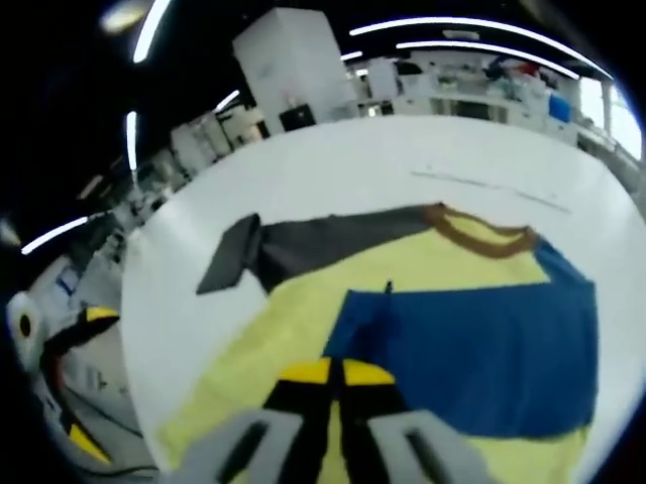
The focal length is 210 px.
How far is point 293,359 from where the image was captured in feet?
0.52

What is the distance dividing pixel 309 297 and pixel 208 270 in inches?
7.96

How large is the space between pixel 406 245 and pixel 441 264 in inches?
1.71

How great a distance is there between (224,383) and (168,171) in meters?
6.12

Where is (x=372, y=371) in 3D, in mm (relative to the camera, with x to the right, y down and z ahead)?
(21, 55, 94)

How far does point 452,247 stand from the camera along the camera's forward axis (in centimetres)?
18.7

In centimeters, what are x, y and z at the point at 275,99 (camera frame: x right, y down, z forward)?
(-75.4, -217.2, 215.2)

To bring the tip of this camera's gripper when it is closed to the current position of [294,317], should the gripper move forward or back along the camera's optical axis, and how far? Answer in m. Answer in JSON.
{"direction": "forward", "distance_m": 0.057}

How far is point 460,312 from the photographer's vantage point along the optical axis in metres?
0.14

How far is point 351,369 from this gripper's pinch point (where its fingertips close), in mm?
30

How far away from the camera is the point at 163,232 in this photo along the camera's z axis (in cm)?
58.9

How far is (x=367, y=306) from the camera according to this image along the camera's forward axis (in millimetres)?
169

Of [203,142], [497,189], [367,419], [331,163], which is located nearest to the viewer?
[367,419]

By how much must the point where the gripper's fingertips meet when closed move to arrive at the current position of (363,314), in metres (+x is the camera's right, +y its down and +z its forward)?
(0.014, -0.014, 0.037)

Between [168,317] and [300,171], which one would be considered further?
[300,171]

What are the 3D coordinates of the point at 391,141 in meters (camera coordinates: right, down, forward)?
(0.154, -0.310, 0.470)

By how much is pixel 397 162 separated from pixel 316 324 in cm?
33.9

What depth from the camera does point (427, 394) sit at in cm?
11.0

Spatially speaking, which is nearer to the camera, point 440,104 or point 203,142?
point 440,104

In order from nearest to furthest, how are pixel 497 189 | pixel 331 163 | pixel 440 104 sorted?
pixel 497 189, pixel 331 163, pixel 440 104

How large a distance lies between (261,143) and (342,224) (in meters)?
1.25

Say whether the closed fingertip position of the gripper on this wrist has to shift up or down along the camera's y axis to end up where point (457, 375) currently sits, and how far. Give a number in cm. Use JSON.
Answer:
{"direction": "down", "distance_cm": 2.2}

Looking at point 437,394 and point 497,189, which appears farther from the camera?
point 497,189

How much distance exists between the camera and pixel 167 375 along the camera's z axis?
175mm

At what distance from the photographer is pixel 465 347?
120 millimetres

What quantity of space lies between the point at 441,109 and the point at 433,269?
8.654 ft

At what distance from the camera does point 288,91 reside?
2.00 m
